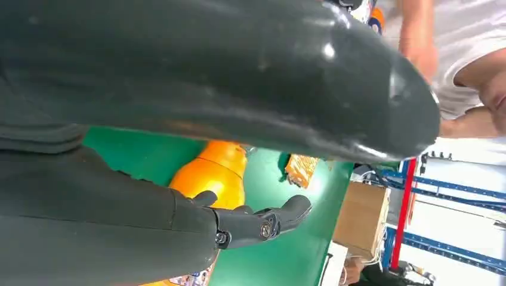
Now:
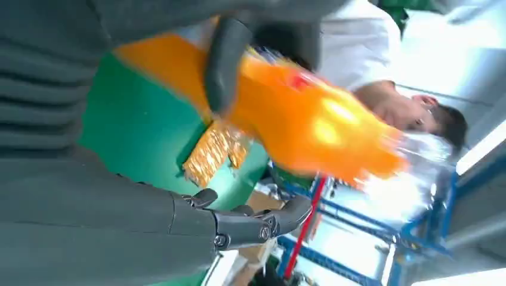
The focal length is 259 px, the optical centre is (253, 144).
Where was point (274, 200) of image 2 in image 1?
[376, 188]
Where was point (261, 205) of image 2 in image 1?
[361, 196]
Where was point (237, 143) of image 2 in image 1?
hidden
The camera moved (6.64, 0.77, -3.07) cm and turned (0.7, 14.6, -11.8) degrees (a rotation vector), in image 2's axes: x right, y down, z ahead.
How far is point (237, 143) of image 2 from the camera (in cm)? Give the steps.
Same point in image 1: hidden, so can't triangulate
Depth by eye ≈ 71.8 cm
